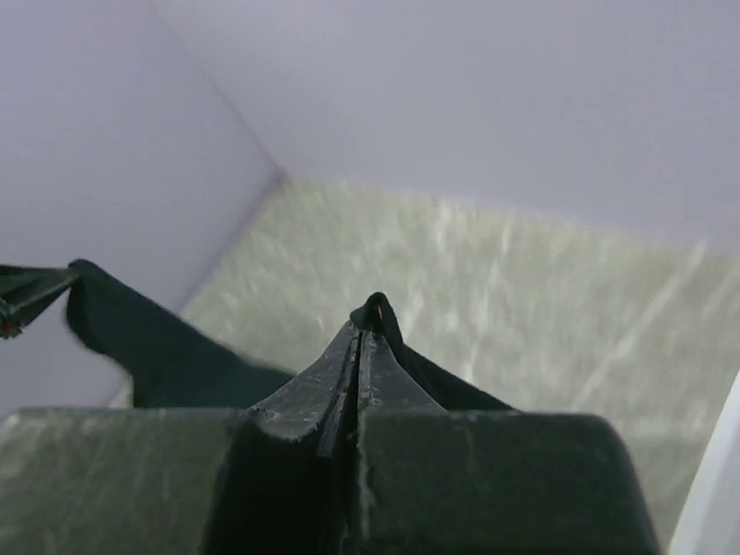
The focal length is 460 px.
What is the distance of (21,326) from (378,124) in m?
0.524

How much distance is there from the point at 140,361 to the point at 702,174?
648 mm

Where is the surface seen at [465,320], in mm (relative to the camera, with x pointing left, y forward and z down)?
(-116, 608, 61)

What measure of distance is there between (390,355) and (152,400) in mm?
507

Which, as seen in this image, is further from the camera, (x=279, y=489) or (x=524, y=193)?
(x=524, y=193)

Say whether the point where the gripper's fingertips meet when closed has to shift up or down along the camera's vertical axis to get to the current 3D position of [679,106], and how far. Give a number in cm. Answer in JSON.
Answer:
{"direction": "up", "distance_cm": 17.7}

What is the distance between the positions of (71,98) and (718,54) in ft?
2.810

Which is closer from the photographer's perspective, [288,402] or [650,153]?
[288,402]

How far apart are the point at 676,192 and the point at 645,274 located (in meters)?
0.099

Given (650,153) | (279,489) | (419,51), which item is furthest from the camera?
(419,51)

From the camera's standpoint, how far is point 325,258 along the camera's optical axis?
2.608 feet

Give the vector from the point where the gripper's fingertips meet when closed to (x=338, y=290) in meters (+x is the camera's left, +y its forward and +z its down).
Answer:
(0.060, 0.589, 0.007)

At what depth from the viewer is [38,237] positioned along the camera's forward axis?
730mm

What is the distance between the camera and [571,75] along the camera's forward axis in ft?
1.498

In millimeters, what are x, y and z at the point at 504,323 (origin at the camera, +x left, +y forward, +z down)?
(-161, 582, 62)

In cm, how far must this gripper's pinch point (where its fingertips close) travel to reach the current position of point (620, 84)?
42.5

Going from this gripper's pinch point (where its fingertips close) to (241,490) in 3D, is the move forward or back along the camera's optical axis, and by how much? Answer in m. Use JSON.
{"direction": "back", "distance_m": 0.114}

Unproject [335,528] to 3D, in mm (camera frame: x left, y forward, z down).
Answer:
(7, 74, 42)

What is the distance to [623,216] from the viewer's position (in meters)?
0.575

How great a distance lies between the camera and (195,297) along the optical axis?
2.931 ft

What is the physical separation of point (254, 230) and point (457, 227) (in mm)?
440

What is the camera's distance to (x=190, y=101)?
86.7cm

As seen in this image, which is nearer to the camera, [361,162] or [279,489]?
[279,489]

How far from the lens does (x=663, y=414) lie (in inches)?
17.83

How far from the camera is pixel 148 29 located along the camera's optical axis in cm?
78.3

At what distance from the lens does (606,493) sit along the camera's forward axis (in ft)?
0.099

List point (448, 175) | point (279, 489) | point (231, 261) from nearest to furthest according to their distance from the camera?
point (279, 489) < point (448, 175) < point (231, 261)
